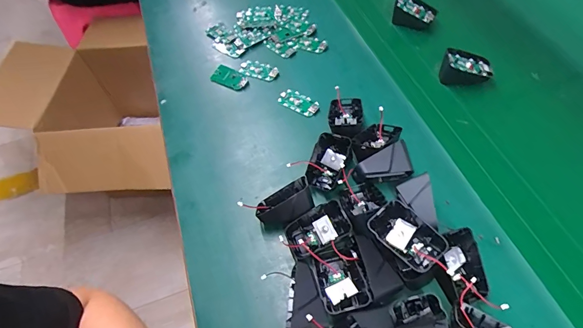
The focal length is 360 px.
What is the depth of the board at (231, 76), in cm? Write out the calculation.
Edges: (214, 71), (247, 85)
Actual span ≈ 5.8 cm
Span in the image = √((247 − 214)² + (85 − 71)²) = 36 px
Depth = focal length × actual span / span in the image = 360 × 5.8 / 36 = 58.0 cm
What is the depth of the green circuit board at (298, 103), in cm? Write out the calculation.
Edges: (280, 93), (317, 112)
Actual span ≈ 6.2 cm
Span in the image = √((317 − 280)² + (112 − 93)²) = 42 px
Depth = focal length × actual span / span in the image = 360 × 6.2 / 42 = 53.1 cm
